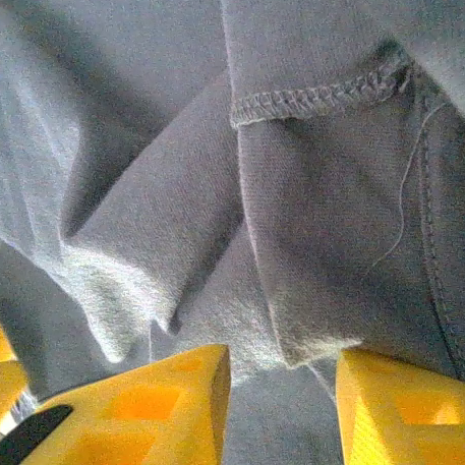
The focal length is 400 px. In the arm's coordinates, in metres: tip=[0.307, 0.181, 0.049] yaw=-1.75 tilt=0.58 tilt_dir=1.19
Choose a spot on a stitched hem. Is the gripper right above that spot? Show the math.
Stitched hem: pixel (310, 99)
Spot straight below the gripper: (283, 363)
Error right in the picture ≈ 0.000 m
Error up in the picture ≈ 0.059 m
Picture right, in the arm's axes = (cos(yaw), sin(yaw)) = (cos(-1.75), sin(-1.75)) = (-0.178, -0.984)
Picture up, in the arm's axes = (-sin(yaw), cos(yaw)) = (0.984, -0.178)
Move = error right * picture right + error up * picture up = 0.000 * (-0.178, -0.984) + 0.059 * (0.984, -0.178) = (0.058, -0.011) m
New position = tip + move = (0.307, 0.181) + (0.058, -0.011) = (0.365, 0.170) m
Distance to move = sqrt(0.058^2 + (-0.011)^2) = 0.059 m
Lined up (within 0.02 m)? 0.059 >= 0.02, so no
